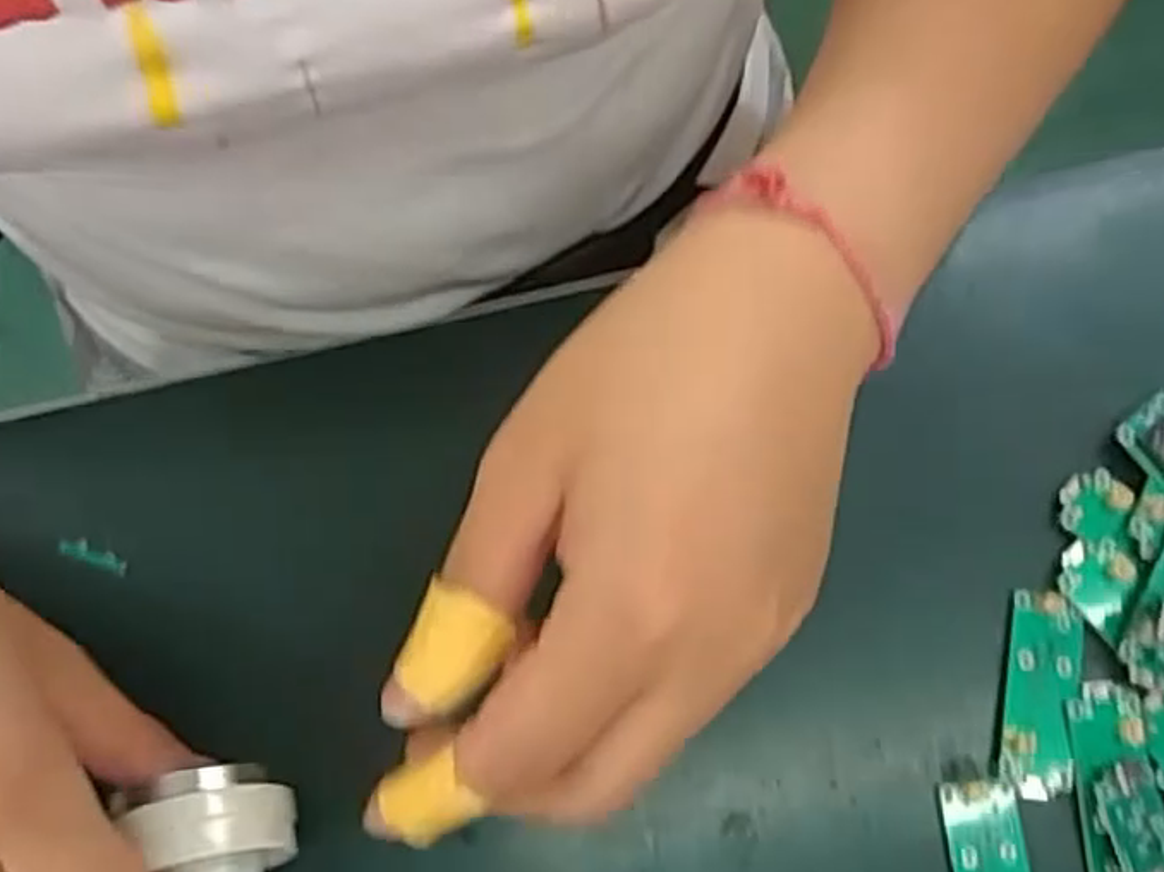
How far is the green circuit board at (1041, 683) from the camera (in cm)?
26.3
